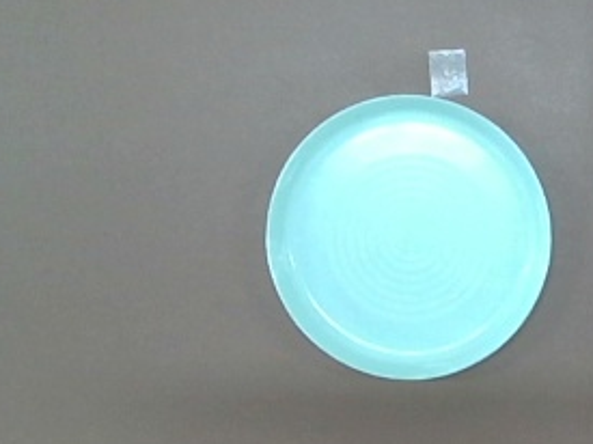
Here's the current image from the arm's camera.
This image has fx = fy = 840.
measured depth of point column 169, row 296 (meters): 0.58
distance camera to point column 305, row 76 (meters): 0.56
direct distance point column 305, row 76–point column 538, row 156 (meters): 0.16
spatial distance point column 550, row 300 to point column 134, row 361 (meters): 0.28
